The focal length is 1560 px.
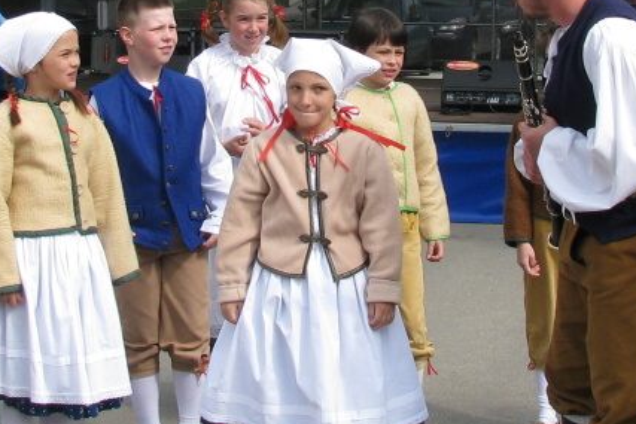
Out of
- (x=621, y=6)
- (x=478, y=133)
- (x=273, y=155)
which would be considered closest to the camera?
(x=621, y=6)

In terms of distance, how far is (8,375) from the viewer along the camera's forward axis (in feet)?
16.9

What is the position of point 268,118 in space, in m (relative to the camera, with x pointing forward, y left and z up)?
(6.47, 0.20, 0.39)

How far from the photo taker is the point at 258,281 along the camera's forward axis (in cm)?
515

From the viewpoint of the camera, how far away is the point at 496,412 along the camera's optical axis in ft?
22.4

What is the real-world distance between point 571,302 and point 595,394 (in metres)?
0.31

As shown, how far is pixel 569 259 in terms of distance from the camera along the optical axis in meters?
4.65

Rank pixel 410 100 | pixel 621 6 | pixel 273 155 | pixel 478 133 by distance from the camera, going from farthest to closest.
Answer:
pixel 478 133 > pixel 410 100 > pixel 273 155 > pixel 621 6

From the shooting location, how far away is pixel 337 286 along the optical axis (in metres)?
5.09

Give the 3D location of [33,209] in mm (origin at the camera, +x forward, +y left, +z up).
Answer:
(5181, 937, 9)

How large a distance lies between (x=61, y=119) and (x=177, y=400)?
139 centimetres

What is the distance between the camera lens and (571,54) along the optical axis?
14.7ft

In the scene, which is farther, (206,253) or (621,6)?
(206,253)

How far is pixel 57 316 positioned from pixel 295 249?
81 cm

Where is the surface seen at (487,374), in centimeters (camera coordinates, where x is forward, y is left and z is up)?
(751, -82, -79)

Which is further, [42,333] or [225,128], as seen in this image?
[225,128]

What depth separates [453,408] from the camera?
22.6 feet

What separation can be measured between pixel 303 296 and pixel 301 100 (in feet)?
2.14

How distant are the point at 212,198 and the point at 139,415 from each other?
926 mm

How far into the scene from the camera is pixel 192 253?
6.05m

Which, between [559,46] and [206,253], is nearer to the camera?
[559,46]

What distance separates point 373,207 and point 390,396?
63 centimetres

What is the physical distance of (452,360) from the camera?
779 centimetres
